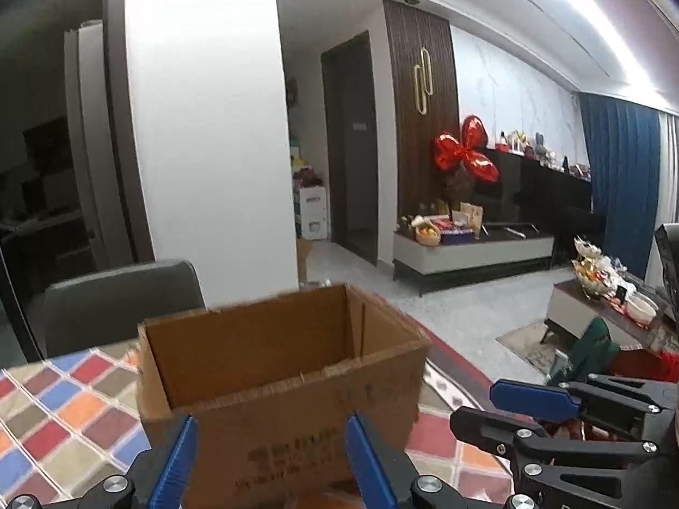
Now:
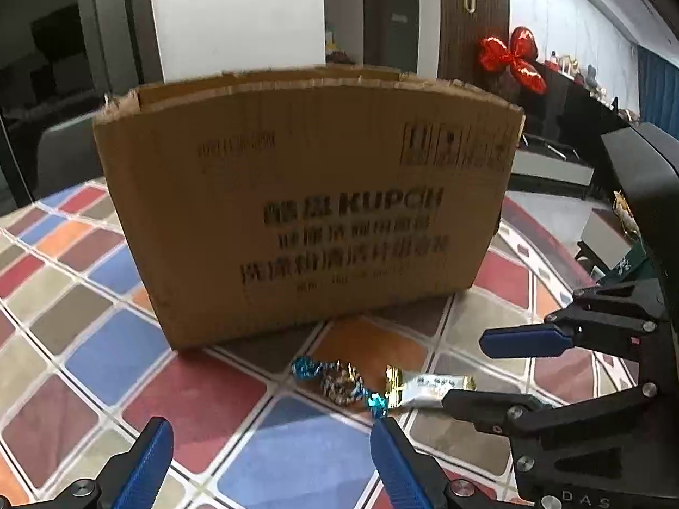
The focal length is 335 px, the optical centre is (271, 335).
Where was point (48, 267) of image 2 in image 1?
[74, 440]
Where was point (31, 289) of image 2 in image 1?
[63, 459]
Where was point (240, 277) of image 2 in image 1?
[236, 487]
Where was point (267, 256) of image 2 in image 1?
[252, 475]
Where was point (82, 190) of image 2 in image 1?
[90, 358]
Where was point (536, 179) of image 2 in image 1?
[498, 266]
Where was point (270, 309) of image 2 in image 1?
[256, 499]
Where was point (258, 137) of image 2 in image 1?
[242, 423]
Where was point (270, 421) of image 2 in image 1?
out of view
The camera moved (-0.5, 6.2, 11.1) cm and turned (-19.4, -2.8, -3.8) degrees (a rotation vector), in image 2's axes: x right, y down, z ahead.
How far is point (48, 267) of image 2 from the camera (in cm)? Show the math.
Match in image 1: (74, 440)
Lens distortion: too large to triangulate
Estimated depth ≈ 30.3 cm
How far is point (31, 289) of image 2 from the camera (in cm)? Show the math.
Match in image 1: (63, 459)
Lens distortion: too large to triangulate
Estimated depth ≈ 28.1 cm
